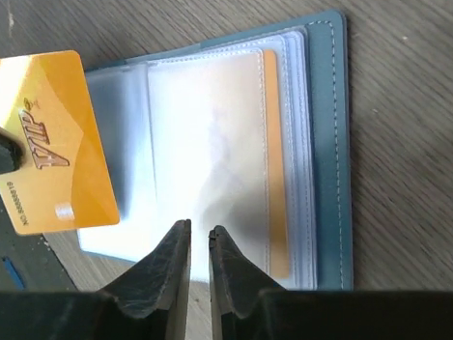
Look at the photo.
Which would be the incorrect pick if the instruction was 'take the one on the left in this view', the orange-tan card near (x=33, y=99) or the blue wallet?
The blue wallet.

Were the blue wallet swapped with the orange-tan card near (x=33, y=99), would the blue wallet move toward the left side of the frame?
Yes.

